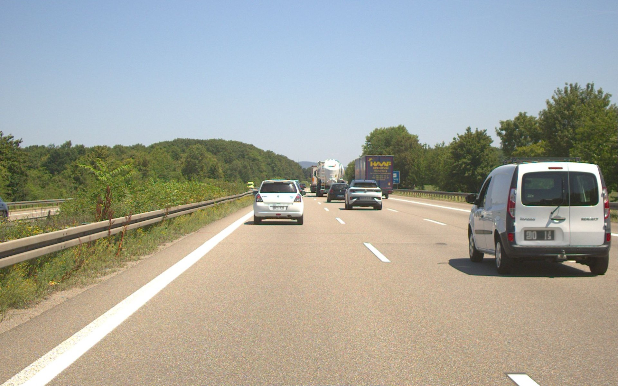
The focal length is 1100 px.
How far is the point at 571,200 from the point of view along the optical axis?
16.0m

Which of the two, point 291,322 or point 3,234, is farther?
point 3,234

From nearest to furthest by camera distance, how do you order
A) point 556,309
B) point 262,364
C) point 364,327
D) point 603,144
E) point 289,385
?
point 289,385, point 262,364, point 364,327, point 556,309, point 603,144

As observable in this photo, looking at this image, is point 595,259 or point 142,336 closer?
point 142,336

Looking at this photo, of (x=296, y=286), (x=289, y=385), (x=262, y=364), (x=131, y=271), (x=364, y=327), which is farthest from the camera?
(x=131, y=271)

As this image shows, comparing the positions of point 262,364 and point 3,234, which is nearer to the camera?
point 262,364

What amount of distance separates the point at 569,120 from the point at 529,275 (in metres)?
56.7

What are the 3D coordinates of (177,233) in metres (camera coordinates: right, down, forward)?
(-3.36, 1.15, 28.59)

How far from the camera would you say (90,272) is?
17.1 metres

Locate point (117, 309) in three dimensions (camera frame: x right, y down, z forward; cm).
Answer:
(-223, 141, 1298)

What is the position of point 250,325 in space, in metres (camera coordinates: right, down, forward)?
(-0.59, 1.43, 11.59)

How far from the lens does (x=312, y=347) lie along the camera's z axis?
10.1 meters

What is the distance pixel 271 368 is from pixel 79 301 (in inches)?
214

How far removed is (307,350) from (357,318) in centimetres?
231

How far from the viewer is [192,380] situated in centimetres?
834

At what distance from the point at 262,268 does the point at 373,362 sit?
996 cm

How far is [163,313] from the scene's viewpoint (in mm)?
12593

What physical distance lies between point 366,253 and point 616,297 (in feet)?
29.5

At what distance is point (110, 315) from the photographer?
1238 cm

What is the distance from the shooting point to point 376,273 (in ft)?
59.8

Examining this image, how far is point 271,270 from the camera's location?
61.1ft

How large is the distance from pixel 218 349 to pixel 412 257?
1209cm

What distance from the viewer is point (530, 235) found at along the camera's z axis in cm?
1627
